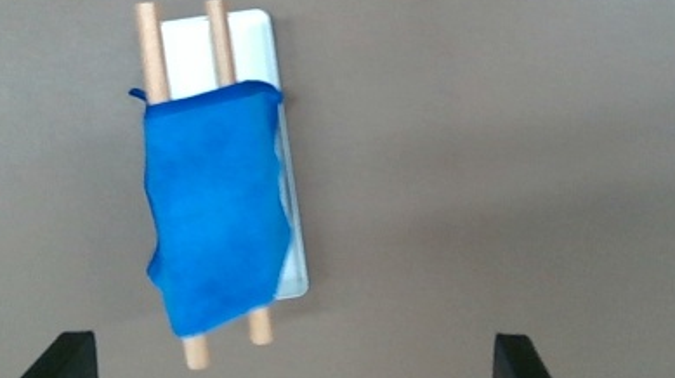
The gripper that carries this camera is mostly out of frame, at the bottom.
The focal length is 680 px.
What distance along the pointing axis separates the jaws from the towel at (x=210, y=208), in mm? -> That'd be 268 millimeters.
